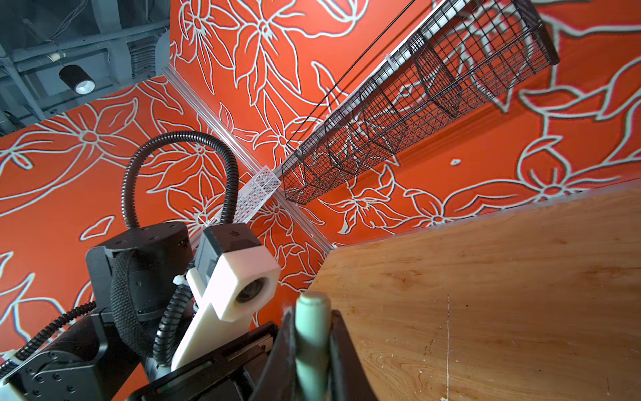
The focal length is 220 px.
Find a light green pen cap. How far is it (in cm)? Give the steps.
Position in the image: (312, 322)
Edge pixels: (297, 345), (328, 347)
Size in the image = √((328 - 297)² + (347 - 345)²) = 31 px
Real size ≈ 1.0 cm
Depth = focal length · real size / size in the image = 220 · 1.0 / 31 = 7.1 cm
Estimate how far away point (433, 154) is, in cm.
53.4
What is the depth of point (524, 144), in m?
0.428
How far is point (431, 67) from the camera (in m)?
0.411
